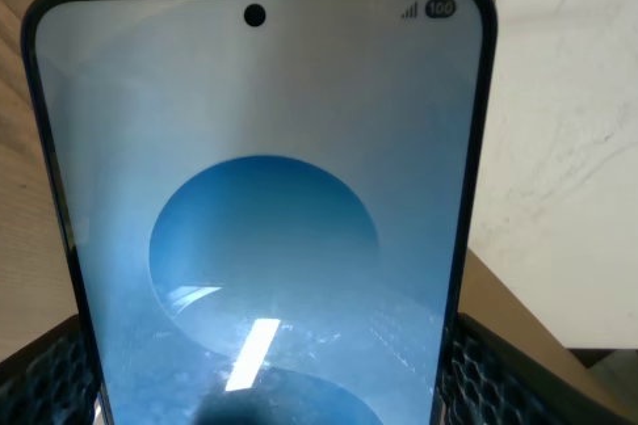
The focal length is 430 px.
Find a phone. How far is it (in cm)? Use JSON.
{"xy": [261, 105], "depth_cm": 7.3}
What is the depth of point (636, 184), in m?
0.38
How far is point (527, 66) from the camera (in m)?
0.40
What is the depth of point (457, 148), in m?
0.07
